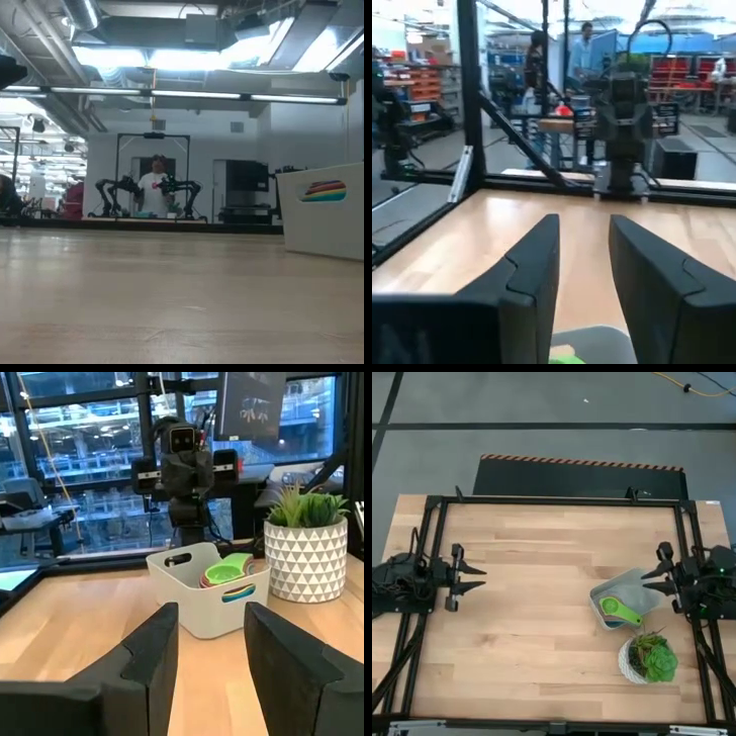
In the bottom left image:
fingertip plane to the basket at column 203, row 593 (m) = 0.294
